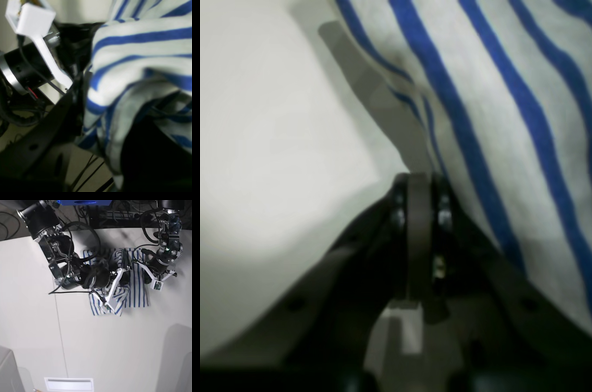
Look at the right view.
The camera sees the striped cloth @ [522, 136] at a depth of 3.9 inches.
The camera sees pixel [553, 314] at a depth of 2.3 inches.
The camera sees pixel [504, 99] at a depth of 3.9 inches.
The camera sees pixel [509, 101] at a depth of 3.9 inches.
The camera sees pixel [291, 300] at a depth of 2.5 inches.
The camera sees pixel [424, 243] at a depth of 3.6 inches.
